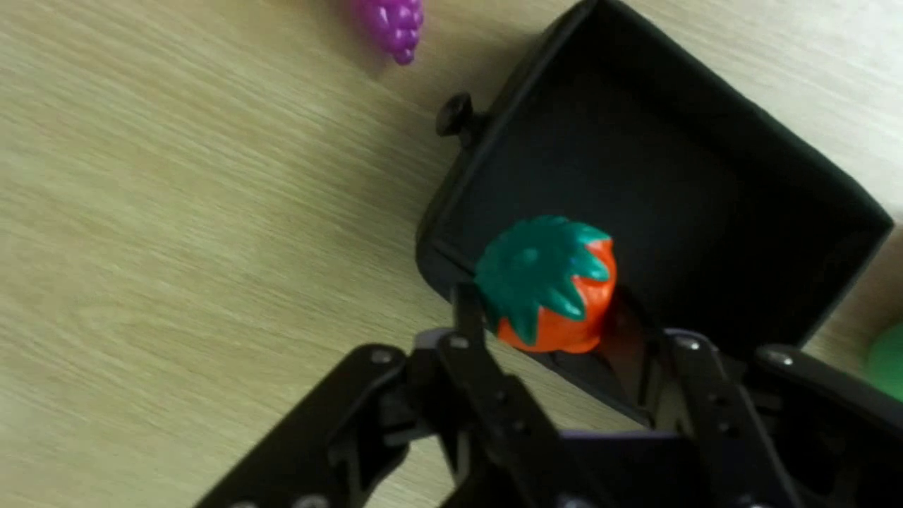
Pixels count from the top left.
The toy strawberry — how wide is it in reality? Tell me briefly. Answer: 4.3cm or so.
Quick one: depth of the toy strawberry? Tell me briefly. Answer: The toy strawberry sits about 15.2cm away.
